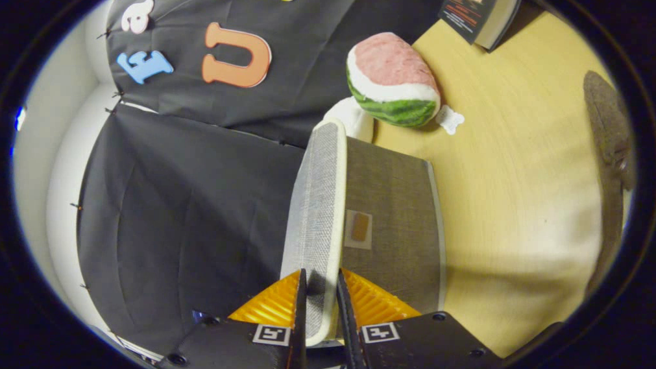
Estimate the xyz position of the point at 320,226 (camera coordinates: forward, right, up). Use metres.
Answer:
(0.156, -0.005, -0.037)

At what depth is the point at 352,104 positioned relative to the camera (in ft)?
1.577

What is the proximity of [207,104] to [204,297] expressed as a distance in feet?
3.898

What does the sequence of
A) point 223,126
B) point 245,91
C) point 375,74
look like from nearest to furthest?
point 375,74
point 245,91
point 223,126

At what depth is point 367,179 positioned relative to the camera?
0.731 ft

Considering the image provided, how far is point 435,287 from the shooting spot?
0.211m

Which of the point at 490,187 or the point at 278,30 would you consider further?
the point at 278,30

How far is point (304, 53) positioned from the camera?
1.847 ft

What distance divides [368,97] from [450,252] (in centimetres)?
30.5

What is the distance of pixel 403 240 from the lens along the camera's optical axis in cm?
21.3

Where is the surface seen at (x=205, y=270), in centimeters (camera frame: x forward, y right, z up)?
(87.8, -64.6, -53.4)

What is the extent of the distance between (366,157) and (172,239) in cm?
112.6

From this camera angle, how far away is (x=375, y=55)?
30.8cm

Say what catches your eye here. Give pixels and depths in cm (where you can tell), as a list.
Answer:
- storage box [398, 238]: 21.0 cm
- black cloth wall [183, 213]: 89.7 cm
- watermelon plush [392, 80]: 27.7 cm
- wooden table [521, 200]
- dark book [479, 1]

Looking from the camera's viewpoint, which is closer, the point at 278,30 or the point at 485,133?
the point at 485,133

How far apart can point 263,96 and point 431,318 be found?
93.9 cm

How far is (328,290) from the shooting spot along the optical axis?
0.409ft

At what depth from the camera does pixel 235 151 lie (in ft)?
3.299
